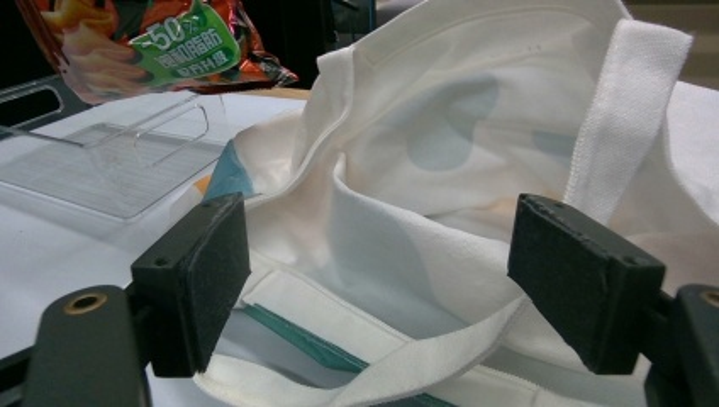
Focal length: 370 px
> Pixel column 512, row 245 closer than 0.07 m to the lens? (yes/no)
no
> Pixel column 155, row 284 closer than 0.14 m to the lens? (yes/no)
yes
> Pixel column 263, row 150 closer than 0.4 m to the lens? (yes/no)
yes
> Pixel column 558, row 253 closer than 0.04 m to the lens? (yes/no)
no
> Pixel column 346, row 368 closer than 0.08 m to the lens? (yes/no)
no
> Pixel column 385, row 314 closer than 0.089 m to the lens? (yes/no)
no
